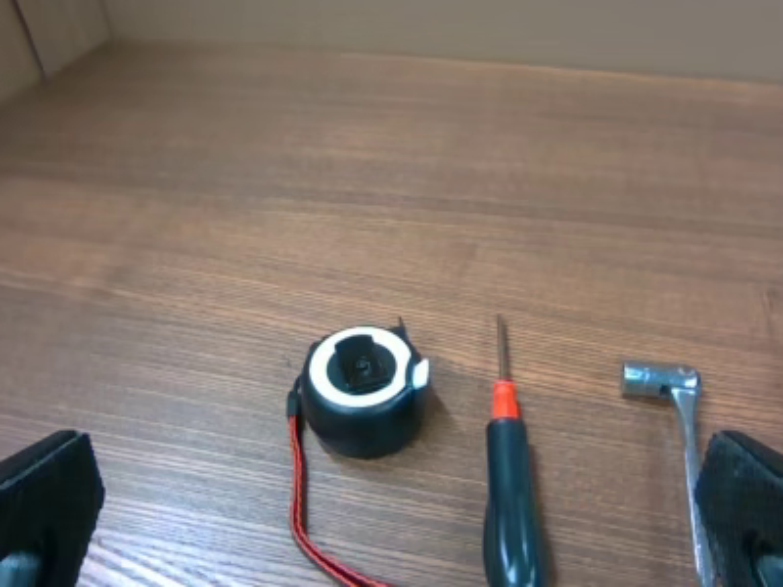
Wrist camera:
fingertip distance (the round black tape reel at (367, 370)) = 18 cm
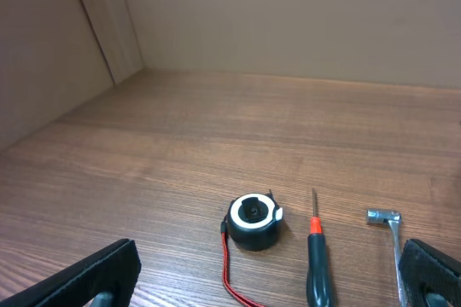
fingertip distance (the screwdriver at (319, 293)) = 15 cm
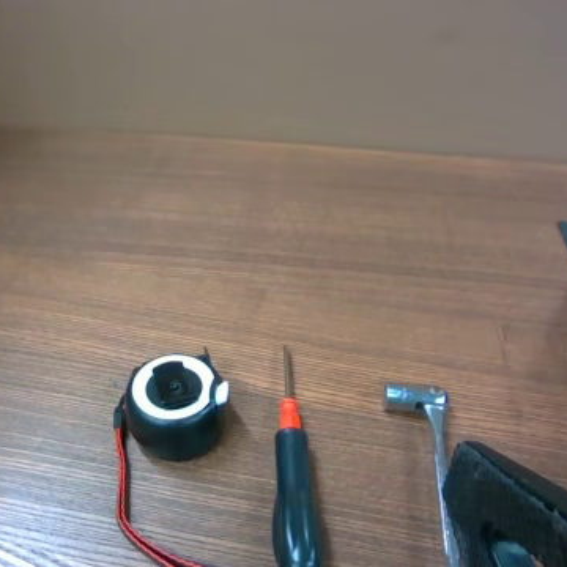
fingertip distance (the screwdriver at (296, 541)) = 15 cm
